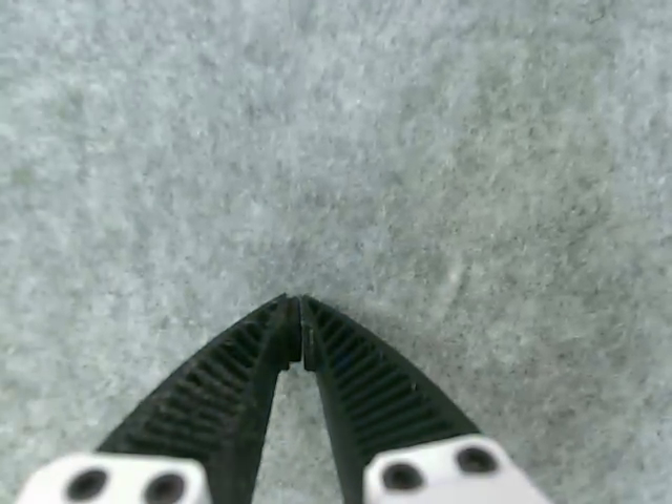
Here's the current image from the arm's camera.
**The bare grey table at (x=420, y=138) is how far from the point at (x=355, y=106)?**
Roughly 1.8 centimeters.

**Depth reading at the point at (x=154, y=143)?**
About 11.3 centimeters.

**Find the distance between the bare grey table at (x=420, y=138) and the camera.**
Depth: 12.1 centimeters.

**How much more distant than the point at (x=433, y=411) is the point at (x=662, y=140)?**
Roughly 3.9 centimeters.

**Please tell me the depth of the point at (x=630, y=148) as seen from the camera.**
Estimated at 12.8 centimeters.

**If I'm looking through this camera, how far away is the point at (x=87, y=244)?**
Somewhere near 11.5 centimeters.

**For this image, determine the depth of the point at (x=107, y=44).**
Roughly 10.8 centimeters.

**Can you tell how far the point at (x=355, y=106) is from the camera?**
About 11.8 centimeters.

